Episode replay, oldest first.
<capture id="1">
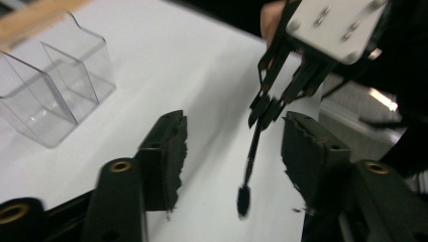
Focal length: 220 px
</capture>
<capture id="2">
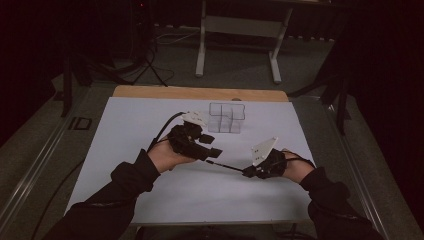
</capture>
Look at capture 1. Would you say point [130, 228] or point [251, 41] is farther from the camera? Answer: Point [251, 41].
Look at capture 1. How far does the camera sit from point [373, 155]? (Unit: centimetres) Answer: 114.1 cm.
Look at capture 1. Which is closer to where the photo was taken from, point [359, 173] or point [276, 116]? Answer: Point [359, 173].
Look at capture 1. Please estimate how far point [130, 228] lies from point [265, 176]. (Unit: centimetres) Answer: 28.1 cm.
